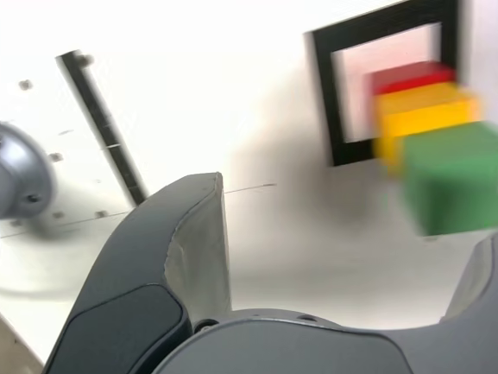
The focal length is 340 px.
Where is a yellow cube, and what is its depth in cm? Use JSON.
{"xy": [438, 105], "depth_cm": 17.4}
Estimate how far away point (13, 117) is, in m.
0.304
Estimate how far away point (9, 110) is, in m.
0.300
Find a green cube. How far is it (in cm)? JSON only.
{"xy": [450, 163], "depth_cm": 15.1}
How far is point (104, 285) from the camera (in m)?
0.077
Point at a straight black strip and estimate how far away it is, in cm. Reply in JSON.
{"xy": [69, 62], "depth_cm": 27.0}
